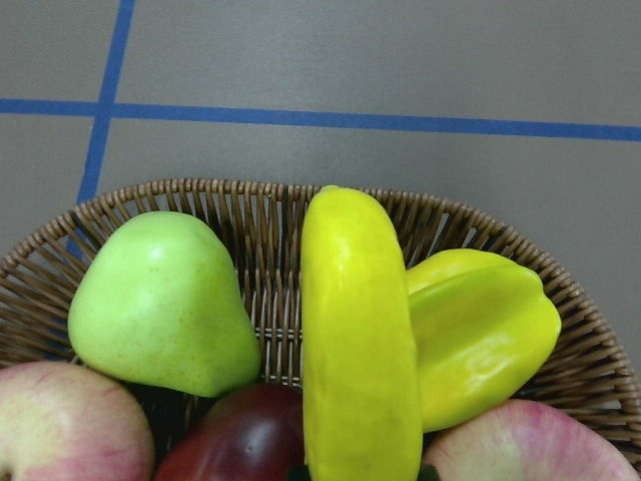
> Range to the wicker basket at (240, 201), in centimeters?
23.2 cm
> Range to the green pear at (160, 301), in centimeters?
17.6 cm
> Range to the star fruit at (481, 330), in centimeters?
17.2 cm
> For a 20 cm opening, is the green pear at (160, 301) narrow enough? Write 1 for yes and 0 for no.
1
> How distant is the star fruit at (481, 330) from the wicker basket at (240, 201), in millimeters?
128 mm
